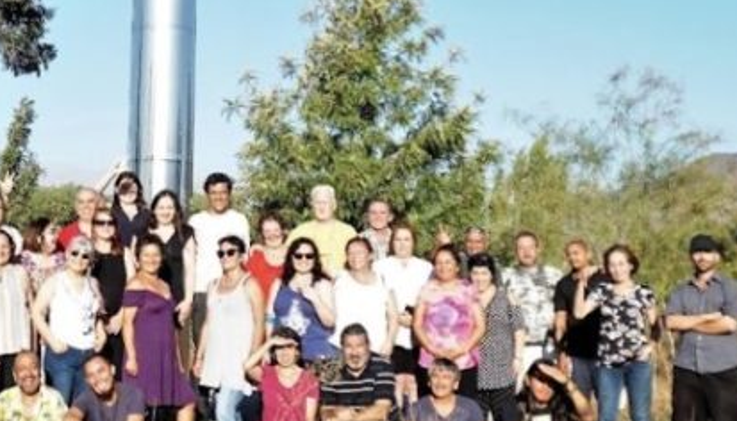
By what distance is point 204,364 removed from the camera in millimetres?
7466

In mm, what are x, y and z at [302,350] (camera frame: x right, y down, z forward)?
(-420, 885, 7435)

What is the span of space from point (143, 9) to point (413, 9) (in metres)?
3.46

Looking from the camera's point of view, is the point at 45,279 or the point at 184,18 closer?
the point at 45,279

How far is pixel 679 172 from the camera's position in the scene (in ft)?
60.5

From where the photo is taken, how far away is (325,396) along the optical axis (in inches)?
284

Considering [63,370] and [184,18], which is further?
[184,18]

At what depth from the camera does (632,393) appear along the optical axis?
7.52 meters

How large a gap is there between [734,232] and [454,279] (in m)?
13.1

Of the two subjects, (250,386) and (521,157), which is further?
(521,157)

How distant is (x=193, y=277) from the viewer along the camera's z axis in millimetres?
8121

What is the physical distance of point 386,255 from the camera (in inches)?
330

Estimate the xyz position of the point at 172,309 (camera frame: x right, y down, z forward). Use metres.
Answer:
(-1.25, 0.63, 7.39)

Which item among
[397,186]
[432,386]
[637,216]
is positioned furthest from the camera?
[637,216]

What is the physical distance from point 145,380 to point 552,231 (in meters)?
11.8

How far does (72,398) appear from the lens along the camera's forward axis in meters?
7.11

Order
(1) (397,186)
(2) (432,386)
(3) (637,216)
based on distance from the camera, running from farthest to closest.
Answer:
1. (3) (637,216)
2. (1) (397,186)
3. (2) (432,386)

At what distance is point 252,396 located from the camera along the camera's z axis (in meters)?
8.11

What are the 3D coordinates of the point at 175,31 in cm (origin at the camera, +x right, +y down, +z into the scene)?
(-242, -226, 1448)

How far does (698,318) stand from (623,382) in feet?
2.13

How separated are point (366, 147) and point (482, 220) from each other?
206 centimetres

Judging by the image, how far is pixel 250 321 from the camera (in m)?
7.37

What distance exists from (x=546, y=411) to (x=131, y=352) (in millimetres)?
2614
